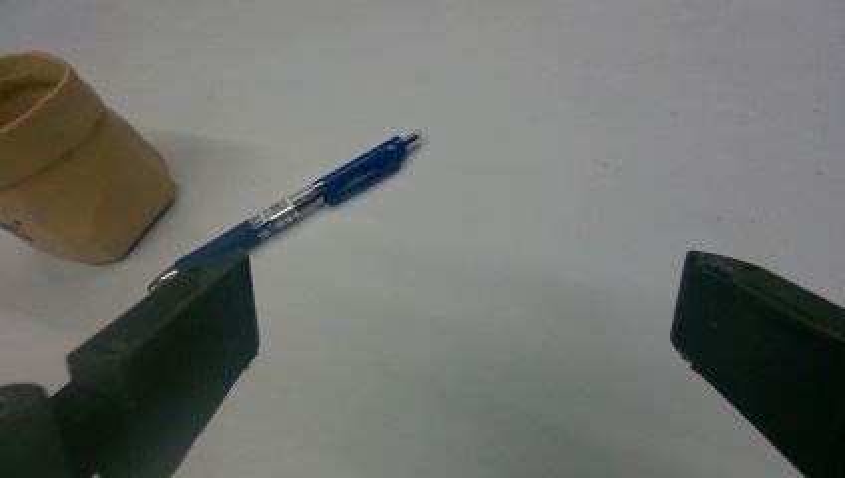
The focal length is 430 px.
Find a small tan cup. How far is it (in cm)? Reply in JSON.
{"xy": [70, 168], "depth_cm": 18.1}
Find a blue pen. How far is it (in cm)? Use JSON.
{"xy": [301, 206], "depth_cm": 21.0}
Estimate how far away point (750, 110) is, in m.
0.210
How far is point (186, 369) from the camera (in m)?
0.066
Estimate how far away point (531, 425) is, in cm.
14.5
